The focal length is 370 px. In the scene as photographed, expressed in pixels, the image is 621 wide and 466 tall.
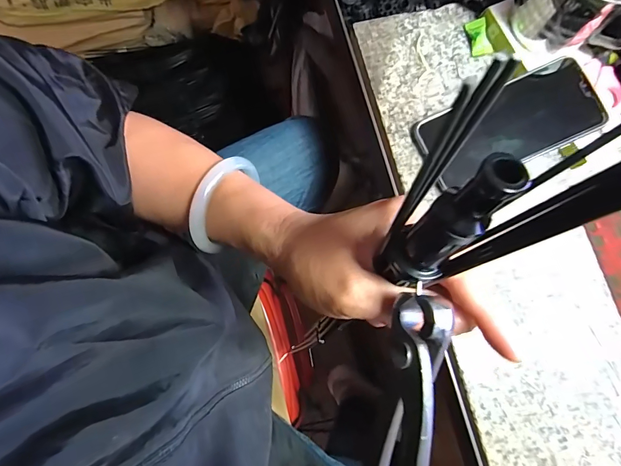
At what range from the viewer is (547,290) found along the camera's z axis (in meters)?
0.334

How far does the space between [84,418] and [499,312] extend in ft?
1.032

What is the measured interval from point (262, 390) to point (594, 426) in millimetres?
297

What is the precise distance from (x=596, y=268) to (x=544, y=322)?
0.245 ft

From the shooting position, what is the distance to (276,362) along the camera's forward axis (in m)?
0.581

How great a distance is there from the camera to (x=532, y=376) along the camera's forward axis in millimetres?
321

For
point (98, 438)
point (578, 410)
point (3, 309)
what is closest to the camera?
point (3, 309)

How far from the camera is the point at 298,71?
0.779 meters

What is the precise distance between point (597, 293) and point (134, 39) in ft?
4.486

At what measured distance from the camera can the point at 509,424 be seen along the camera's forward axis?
312 mm

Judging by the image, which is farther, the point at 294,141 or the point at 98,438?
the point at 294,141

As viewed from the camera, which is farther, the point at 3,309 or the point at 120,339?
the point at 120,339

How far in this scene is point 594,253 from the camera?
1.132 ft

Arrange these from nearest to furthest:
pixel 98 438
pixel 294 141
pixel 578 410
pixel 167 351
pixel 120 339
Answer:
1. pixel 98 438
2. pixel 120 339
3. pixel 167 351
4. pixel 578 410
5. pixel 294 141

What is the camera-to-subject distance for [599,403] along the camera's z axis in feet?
1.050

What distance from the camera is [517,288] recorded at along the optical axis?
0.333 metres

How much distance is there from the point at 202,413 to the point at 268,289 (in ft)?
1.248

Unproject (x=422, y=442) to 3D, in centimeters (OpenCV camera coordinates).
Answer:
(4.1, 7.7, 13.7)

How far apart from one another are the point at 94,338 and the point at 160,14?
1.252 meters

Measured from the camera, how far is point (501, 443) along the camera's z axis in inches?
12.19

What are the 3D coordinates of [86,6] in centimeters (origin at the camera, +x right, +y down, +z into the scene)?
(-64.0, -64.7, 104.5)

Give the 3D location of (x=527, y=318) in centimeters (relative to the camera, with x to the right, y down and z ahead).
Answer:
(19.1, 7.5, 32.8)

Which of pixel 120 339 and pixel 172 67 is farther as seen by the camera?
pixel 172 67
